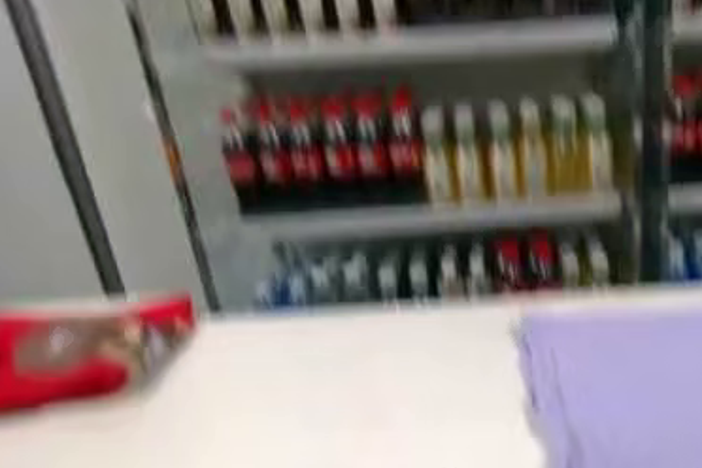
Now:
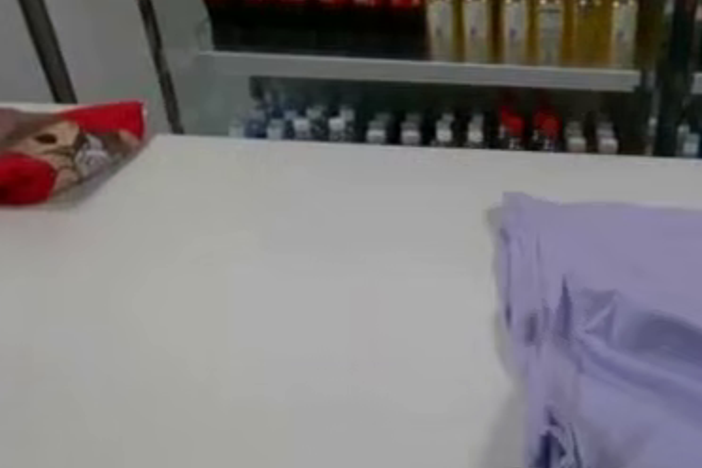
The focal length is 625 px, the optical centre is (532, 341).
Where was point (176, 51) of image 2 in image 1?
[209, 229]
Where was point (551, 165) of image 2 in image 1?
[537, 308]
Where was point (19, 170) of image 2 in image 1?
[100, 372]
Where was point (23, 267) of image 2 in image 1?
[106, 454]
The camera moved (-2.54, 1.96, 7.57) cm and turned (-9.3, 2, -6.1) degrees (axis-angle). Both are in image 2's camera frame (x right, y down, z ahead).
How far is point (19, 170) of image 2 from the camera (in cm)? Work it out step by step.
Same point in image 1: (100, 372)
Lens distortion: small
Corrected for the turn = (100, 372) rotated by (9.3, -2, 6.1) degrees = (66, 221)
Parallax in y = 221 - 170 = 51 px
Pixels from centre = 221 - 341 = -120 px
Depth = (focal length * move down - pixels from centre * move ahead) / parallax = (625 * 1.96 - (-120) * 7.57) / 51 = (1225 - (-908.4)) / 51 = 2133.4 / 51 = 41.8 cm
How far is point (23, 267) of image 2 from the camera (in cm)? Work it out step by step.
Same point in image 1: (106, 454)
Lens distortion: small
Corrected for the turn = (106, 454) rotated by (9.3, -2, 6.1) degrees = (73, 306)
Parallax in x = 73 - 23 = 50 px
Pixels from centre = 73 - 532 = -459 px
Depth = (focal length * move right - pixels from centre * move ahead) / parallax = (625 * (-2.54) - (-459) * 7.57) / 50 = (-1587.5 - (-3474.63)) / 50 = 1887.13 / 50 = 37.7 cm
